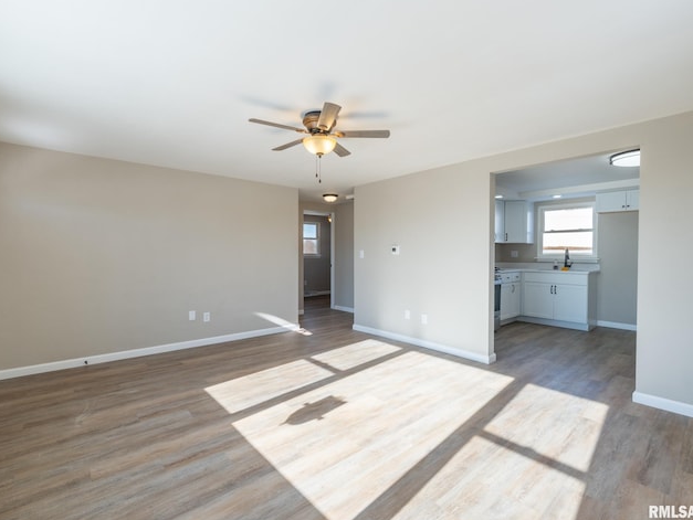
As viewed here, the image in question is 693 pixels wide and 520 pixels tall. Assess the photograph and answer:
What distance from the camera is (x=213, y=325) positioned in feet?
15.9

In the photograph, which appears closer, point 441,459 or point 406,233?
point 441,459

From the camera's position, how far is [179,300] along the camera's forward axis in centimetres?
454

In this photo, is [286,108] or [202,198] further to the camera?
[202,198]

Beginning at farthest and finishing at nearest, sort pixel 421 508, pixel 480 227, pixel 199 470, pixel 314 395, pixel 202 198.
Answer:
1. pixel 202 198
2. pixel 480 227
3. pixel 314 395
4. pixel 199 470
5. pixel 421 508

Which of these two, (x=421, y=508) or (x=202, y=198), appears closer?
(x=421, y=508)

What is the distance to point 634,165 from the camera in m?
3.64

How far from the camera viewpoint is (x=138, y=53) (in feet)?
6.19

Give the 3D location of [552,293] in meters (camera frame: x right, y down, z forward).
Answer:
(3.48, 0.56, 5.74)

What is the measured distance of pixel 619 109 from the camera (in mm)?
2572

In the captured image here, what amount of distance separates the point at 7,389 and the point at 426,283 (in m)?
4.54

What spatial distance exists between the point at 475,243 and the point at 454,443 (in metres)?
2.36

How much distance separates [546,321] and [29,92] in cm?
704

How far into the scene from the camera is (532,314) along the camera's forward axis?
6.01 meters

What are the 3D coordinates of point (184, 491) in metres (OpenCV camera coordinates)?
(-0.87, 1.25, 1.83)

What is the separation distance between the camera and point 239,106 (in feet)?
8.34

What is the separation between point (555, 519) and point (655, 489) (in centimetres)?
70

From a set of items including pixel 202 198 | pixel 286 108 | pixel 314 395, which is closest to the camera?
pixel 286 108

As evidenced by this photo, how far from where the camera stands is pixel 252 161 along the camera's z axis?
409 centimetres

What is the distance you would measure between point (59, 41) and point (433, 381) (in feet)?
12.0

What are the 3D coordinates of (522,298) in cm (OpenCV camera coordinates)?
(319, 70, 616)

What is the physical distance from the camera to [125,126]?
9.71 feet

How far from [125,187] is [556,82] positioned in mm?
4470
